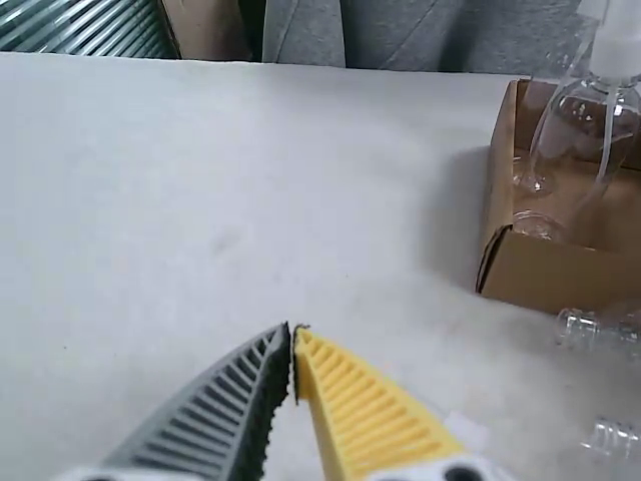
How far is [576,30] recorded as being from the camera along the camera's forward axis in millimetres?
444

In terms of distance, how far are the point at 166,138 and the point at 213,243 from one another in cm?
12.9

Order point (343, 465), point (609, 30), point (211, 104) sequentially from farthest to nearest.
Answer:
point (211, 104), point (609, 30), point (343, 465)

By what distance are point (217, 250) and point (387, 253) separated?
115 millimetres

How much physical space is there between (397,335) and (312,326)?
0.049m

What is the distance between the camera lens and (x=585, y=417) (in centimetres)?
22.8

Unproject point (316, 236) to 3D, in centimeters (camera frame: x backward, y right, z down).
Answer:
(-31.4, -0.3, -0.4)

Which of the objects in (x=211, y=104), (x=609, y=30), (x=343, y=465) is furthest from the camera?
(x=211, y=104)

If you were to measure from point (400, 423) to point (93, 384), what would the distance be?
19.9cm

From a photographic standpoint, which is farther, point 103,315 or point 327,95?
point 327,95

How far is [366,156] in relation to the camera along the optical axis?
372 mm

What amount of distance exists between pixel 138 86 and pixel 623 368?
0.455m

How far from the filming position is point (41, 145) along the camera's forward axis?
37.7 cm

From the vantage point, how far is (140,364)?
247 millimetres

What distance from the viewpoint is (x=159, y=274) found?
0.293 m

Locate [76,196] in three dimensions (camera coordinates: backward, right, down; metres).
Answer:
(-0.335, -0.181, -0.034)

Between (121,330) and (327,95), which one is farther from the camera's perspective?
(327,95)

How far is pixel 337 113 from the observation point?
41.6 centimetres

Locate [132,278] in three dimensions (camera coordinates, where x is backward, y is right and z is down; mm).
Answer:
(-288, -120, 23)

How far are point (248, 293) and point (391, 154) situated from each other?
0.571 feet

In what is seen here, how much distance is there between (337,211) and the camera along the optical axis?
329 mm

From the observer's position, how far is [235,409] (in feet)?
0.327
